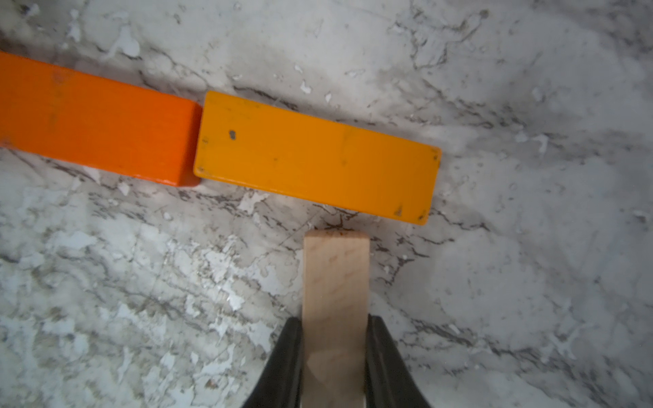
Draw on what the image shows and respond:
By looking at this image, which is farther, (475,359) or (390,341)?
(475,359)

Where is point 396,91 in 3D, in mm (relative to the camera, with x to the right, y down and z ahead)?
(29, -44, 97)

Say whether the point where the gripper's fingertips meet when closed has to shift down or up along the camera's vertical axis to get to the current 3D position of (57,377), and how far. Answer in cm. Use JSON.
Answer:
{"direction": "down", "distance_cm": 1.7}

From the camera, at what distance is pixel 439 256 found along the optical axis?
0.102 metres

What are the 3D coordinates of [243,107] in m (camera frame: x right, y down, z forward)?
(-0.029, -0.031, 0.080)

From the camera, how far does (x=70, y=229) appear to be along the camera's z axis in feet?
0.300

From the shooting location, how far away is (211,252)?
0.314 feet

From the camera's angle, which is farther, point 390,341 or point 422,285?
point 422,285

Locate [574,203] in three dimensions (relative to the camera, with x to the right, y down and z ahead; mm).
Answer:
(113, 0, 105)

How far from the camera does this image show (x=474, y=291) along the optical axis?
0.342 feet

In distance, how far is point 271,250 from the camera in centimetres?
9.7

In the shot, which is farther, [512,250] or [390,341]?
[512,250]

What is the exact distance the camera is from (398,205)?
0.279ft

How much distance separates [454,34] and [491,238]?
3.33 inches

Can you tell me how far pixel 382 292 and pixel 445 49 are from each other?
10.1 cm

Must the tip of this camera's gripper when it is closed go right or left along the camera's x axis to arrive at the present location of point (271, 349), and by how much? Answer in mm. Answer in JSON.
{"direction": "left", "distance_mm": 25}

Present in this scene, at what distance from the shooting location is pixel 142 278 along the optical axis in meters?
0.095

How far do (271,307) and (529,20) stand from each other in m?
0.160

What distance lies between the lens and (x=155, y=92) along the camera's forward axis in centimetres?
7.8

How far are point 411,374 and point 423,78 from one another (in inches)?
4.84

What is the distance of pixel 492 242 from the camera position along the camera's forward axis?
0.339ft

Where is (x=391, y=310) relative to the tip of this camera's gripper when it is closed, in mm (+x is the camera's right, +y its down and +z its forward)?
(28, -6, 7)

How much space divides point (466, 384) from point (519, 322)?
0.037m

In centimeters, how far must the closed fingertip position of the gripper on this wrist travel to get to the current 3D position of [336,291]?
2.7

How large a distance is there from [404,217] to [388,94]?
4.9 cm
